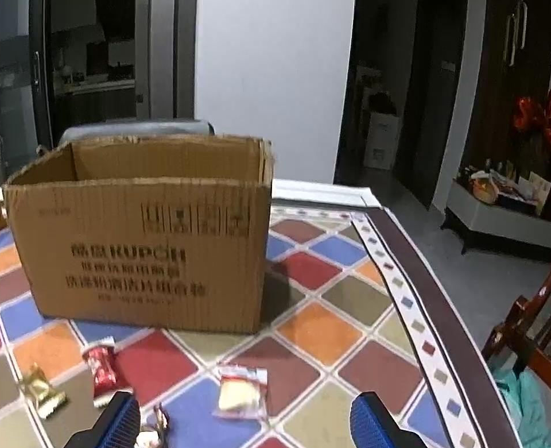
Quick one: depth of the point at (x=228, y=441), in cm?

22.0

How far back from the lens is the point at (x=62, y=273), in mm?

279

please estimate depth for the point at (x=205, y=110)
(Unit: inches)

54.0

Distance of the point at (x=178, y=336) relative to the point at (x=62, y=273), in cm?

12.6

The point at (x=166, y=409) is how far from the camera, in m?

0.238

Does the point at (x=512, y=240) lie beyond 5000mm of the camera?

No.

